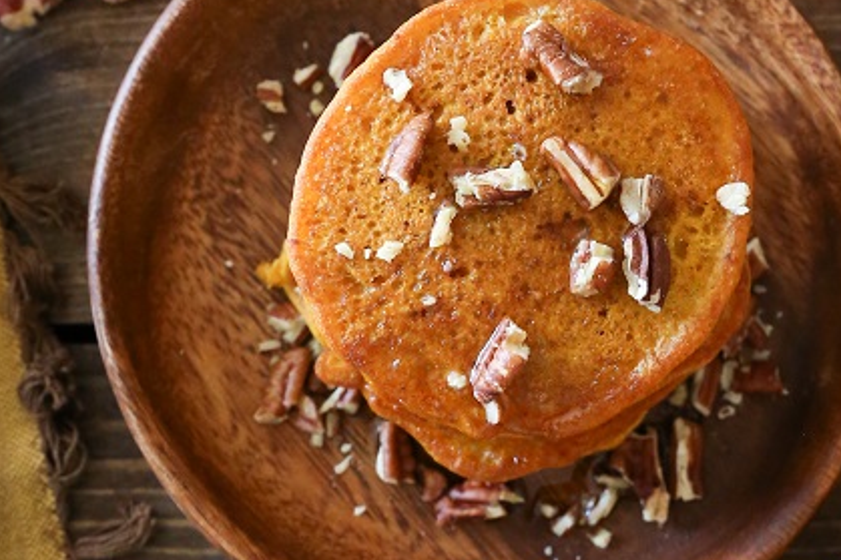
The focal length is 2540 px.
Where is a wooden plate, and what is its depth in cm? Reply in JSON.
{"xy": [237, 219], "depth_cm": 53.8}
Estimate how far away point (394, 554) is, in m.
0.534
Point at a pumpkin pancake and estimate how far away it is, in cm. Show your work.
Location: (510, 225)
Edges: (412, 434), (629, 21)
Apparent size = sqrt((629 - 412)^2 + (434 - 21)^2) = 467 px
Actual size: about 9.2 cm
Distance from the camera = focal length * actual size / apparent size = 2540 * 9.2 / 467 = 50.0 cm
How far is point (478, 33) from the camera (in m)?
0.504
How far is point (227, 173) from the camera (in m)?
0.539
